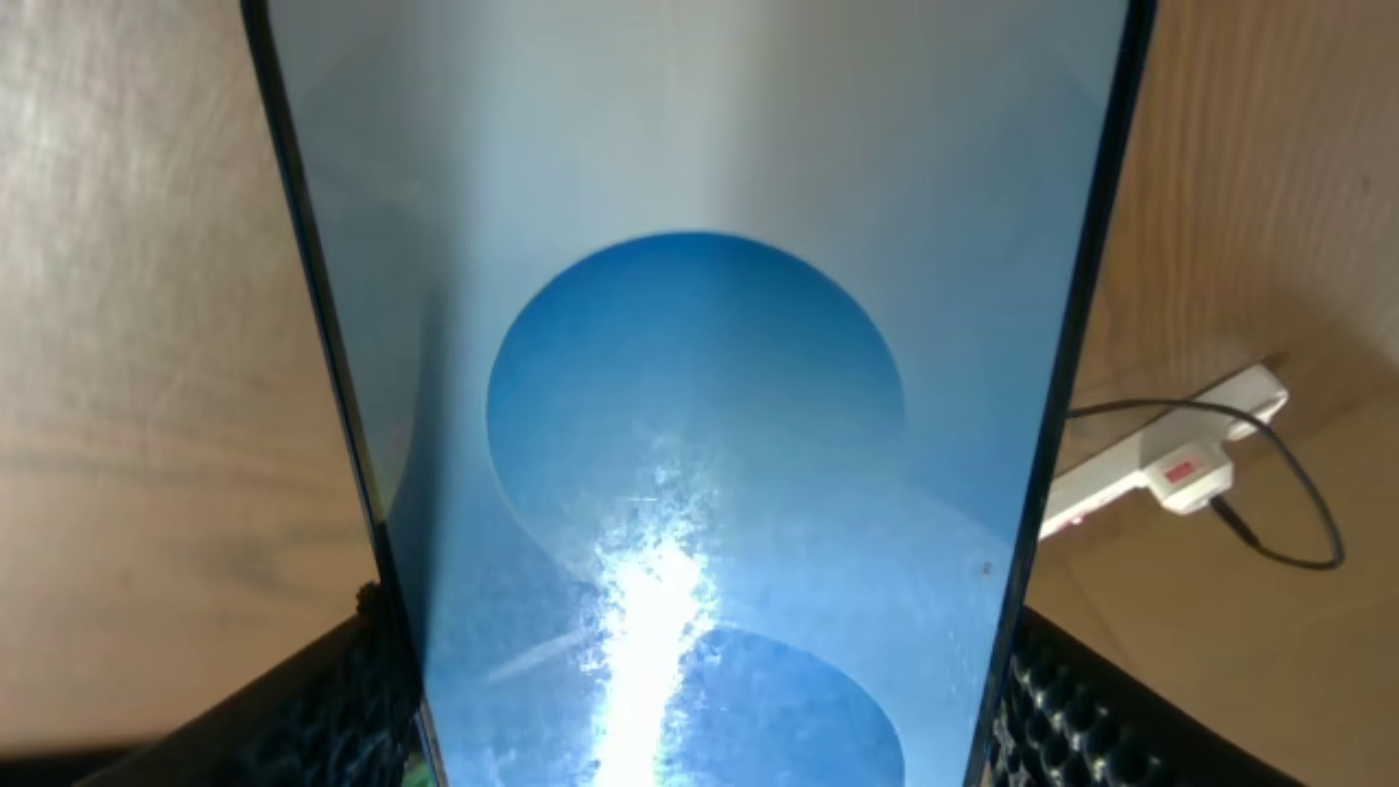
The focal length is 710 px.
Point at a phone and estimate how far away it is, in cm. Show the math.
Position in the image: (702, 230)
Edge pixels: (337, 393), (1067, 393)
Span in pixels = 1067 − 337 = 730 px
True span ≈ 7.7 cm
Depth = focal length × true span / span in pixels = 710 × 7.7 / 730 = 7.5 cm
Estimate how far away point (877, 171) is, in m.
0.066
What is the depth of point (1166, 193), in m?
0.251
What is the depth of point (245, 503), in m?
0.203
